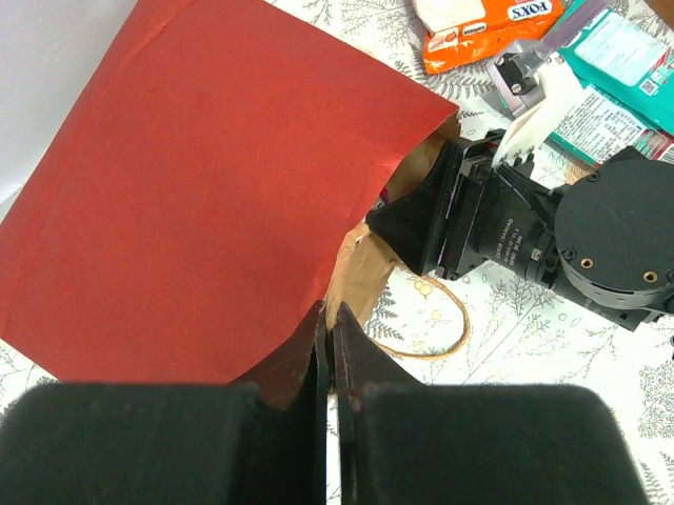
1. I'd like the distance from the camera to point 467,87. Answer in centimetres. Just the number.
38.8
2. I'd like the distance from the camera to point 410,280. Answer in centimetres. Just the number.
37.1
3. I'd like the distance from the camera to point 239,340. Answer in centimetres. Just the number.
26.3
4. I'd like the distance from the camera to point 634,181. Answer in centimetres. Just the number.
16.4
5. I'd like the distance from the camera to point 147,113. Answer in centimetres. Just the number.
27.5
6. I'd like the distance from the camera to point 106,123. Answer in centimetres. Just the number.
27.7
